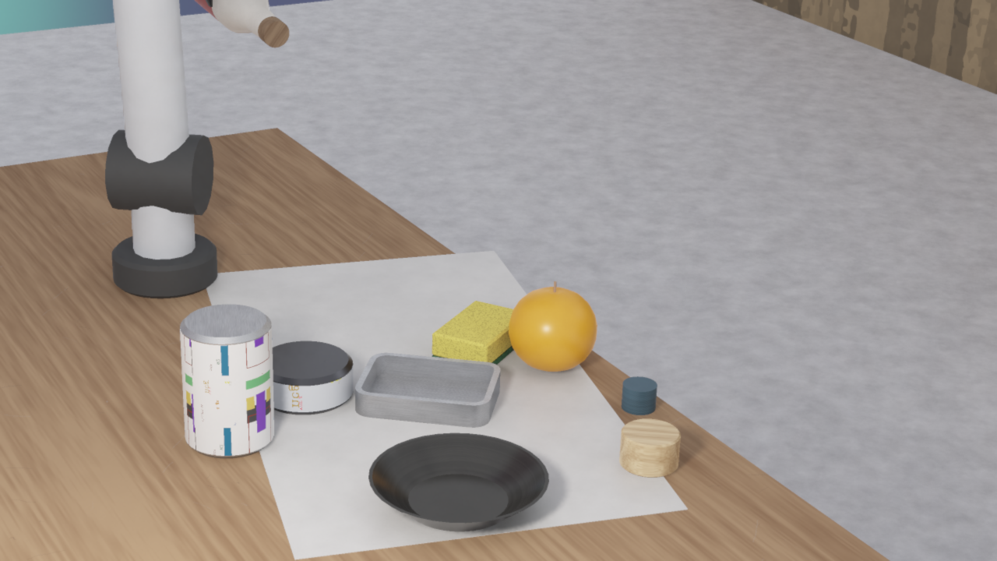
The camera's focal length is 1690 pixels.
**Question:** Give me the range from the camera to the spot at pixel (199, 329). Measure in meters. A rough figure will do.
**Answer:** 1.4

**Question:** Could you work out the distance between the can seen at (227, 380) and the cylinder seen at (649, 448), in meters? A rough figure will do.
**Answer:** 0.3

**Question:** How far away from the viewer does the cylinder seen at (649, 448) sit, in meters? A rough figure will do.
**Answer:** 1.4

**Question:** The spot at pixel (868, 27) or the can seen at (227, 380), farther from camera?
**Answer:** spot at pixel (868, 27)

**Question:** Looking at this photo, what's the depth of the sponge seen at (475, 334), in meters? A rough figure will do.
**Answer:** 1.6

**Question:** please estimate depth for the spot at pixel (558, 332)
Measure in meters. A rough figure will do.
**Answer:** 1.5

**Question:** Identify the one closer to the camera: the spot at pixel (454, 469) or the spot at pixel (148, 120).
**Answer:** spot at pixel (454, 469)

